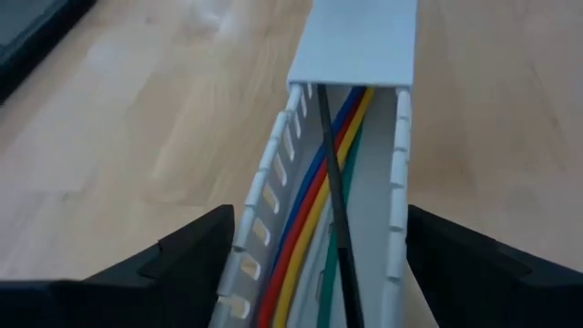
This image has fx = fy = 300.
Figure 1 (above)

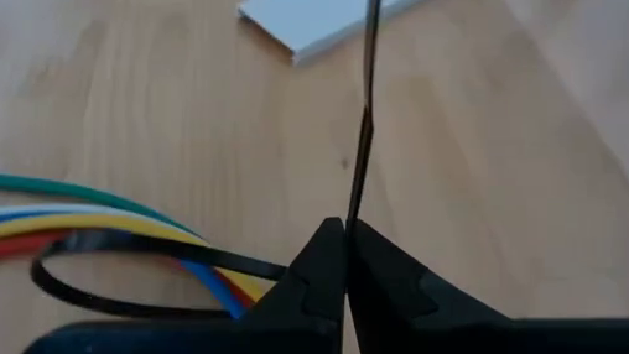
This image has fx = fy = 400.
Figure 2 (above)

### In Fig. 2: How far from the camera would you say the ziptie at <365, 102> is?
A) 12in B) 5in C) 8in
C)

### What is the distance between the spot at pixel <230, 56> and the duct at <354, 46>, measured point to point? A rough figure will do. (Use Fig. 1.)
5in

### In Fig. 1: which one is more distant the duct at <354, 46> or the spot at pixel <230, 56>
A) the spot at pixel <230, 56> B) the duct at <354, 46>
A)

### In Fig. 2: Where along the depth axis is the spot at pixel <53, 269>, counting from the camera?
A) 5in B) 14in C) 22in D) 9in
A)

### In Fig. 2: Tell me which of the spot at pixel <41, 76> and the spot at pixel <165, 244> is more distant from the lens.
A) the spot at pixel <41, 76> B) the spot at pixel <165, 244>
A)

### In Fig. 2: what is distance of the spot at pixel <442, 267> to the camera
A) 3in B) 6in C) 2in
B)

